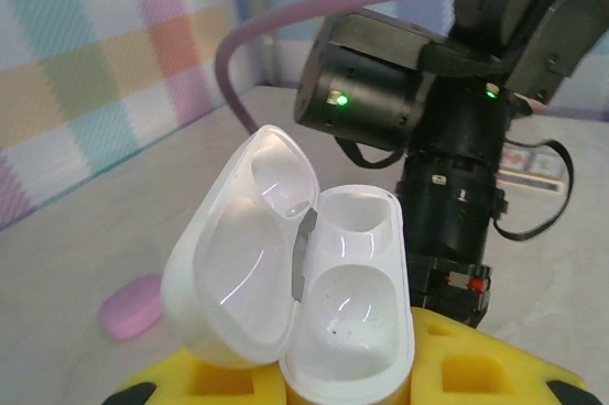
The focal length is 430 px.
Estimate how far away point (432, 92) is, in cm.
25.2
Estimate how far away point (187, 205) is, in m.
0.531
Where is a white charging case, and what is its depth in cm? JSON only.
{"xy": [330, 315], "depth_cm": 7.3}
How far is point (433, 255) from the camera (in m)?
0.231
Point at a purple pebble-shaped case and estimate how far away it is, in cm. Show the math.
Position in the image: (130, 305)
Edge pixels: (121, 287), (148, 328)
Span in pixels = √((148 - 121)² + (328 - 287)²) = 49 px
True span ≈ 4.4 cm
Depth = focal length · true span / span in pixels = 430 · 4.4 / 49 = 38.6 cm
